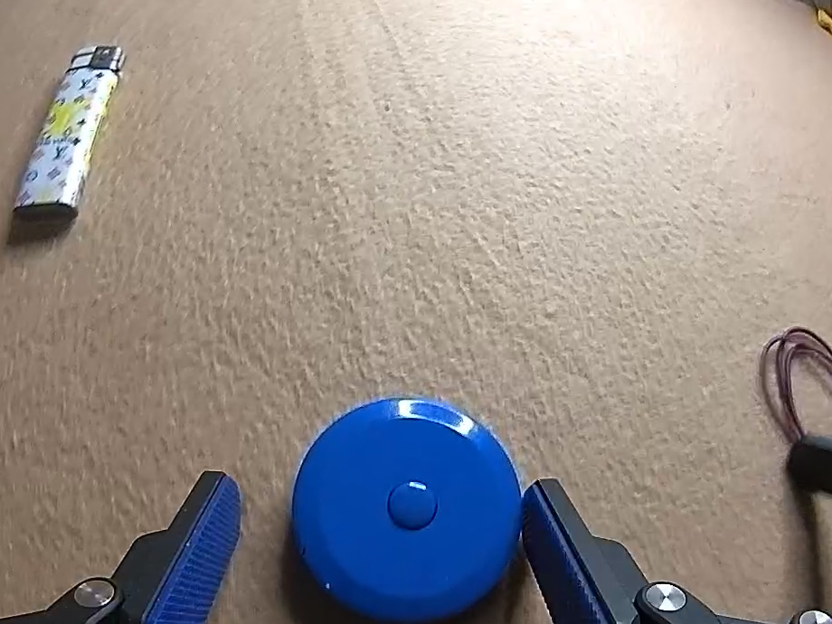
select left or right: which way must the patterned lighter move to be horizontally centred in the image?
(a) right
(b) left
a
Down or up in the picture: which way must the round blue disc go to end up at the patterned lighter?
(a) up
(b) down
a
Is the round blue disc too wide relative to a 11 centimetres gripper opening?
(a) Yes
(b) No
b
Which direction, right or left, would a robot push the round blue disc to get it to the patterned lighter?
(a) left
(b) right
a
